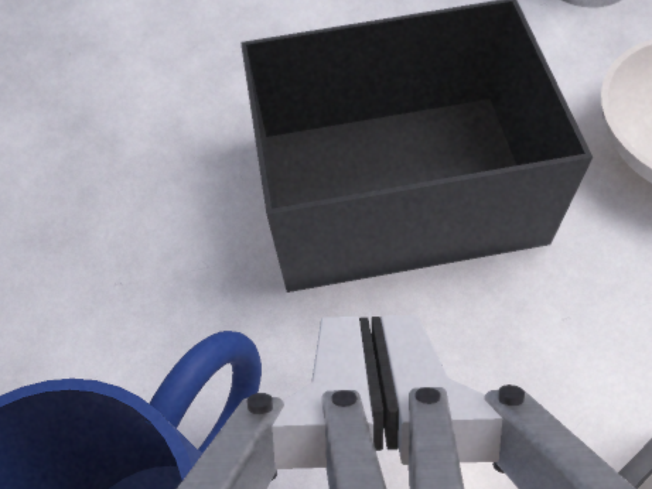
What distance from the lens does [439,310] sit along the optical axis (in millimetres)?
269

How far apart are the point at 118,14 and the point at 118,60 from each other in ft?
0.125

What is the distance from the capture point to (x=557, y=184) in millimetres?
241

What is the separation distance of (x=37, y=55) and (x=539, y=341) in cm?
31.0

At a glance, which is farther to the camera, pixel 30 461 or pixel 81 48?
pixel 81 48

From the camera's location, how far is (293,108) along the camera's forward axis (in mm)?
306

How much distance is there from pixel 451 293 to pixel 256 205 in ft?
0.330

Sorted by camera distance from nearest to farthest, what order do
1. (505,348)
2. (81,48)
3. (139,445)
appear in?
(139,445) → (505,348) → (81,48)

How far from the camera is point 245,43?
27.1 centimetres

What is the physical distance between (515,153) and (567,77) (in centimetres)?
6.6

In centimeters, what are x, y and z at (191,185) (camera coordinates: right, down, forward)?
(-6.6, -2.9, 31.1)

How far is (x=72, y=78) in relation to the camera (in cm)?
35.5

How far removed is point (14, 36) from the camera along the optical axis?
375 millimetres

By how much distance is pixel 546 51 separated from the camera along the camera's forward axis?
0.343 m

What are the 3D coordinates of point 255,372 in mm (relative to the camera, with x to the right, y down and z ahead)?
(-24, 43, 210)

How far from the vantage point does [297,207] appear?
0.741 feet
